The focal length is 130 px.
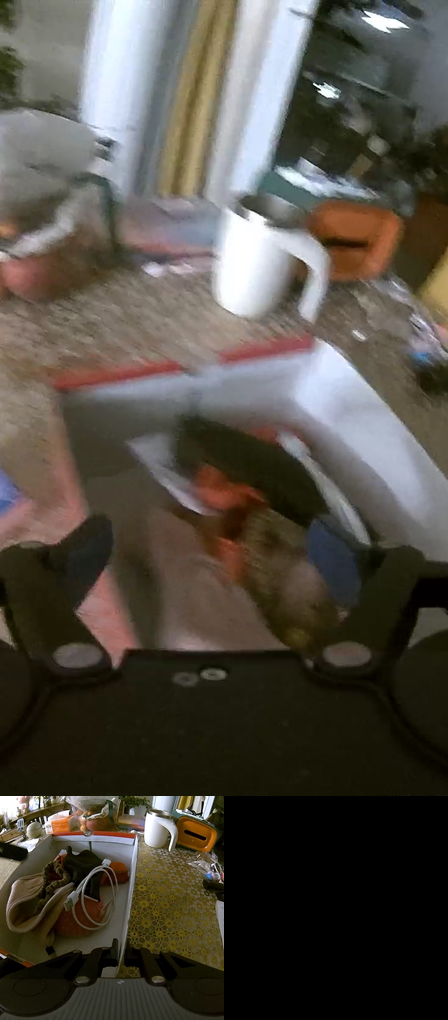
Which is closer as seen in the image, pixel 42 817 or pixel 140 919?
pixel 140 919

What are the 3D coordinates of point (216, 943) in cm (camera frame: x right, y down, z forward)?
(22.8, 7.7, 20.7)

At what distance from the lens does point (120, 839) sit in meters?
0.240

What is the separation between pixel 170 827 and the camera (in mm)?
305

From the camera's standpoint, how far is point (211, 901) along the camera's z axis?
0.271 metres

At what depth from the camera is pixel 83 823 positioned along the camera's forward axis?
0.460m

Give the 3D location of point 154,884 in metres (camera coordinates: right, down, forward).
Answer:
(0.102, -0.058, 0.299)

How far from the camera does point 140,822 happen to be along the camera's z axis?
1.493 ft

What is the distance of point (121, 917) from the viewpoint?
22.0 cm

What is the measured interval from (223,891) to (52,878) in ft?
1.411

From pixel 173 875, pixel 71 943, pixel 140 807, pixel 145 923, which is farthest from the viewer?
pixel 140 807

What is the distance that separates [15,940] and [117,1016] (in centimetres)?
22.2

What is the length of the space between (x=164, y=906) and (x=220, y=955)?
0.580 feet

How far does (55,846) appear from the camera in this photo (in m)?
0.258

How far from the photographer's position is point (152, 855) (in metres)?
0.373

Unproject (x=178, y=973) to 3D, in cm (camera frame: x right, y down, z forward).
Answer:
(3.3, 3.3, 5.3)

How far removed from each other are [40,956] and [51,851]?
21.9 centimetres

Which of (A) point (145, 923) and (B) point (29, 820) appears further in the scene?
(B) point (29, 820)

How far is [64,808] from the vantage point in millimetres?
1301

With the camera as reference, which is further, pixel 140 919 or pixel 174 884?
pixel 174 884

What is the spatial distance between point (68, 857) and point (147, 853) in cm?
27.8

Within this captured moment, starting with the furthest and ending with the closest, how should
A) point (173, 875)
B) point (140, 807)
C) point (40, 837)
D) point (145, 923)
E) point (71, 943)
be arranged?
point (140, 807) → point (40, 837) → point (173, 875) → point (145, 923) → point (71, 943)

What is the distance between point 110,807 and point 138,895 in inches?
13.63
